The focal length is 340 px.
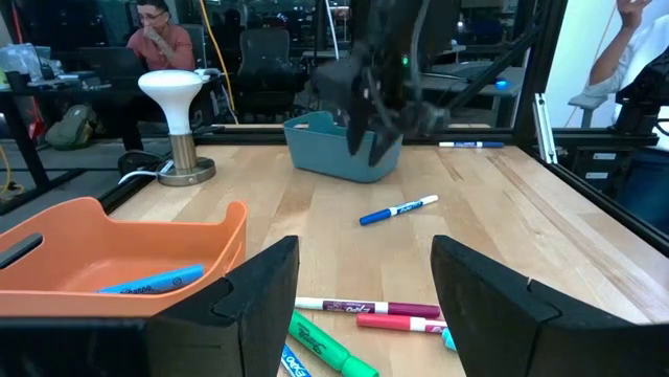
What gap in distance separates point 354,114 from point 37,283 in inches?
14.73

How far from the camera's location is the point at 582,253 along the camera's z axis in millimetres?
394

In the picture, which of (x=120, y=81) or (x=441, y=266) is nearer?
(x=441, y=266)

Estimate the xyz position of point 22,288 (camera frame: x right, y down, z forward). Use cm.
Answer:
(-28.6, 8.8, 30.4)

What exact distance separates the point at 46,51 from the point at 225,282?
3.100 meters

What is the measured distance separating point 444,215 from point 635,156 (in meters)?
0.587

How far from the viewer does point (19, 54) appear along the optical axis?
213.8 centimetres

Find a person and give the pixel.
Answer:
(158, 39)

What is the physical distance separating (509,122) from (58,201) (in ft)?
9.271

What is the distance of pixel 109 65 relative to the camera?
2.047 m

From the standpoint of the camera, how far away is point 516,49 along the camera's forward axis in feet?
2.189

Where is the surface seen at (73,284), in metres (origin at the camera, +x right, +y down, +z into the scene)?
(-0.272, 0.095, 0.345)

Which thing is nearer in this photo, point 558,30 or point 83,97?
point 558,30

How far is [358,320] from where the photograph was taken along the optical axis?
0.298 meters

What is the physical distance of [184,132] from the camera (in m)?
0.571

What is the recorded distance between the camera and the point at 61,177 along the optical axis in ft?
8.952

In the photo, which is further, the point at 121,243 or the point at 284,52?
the point at 284,52

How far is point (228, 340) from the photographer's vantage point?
0.053m
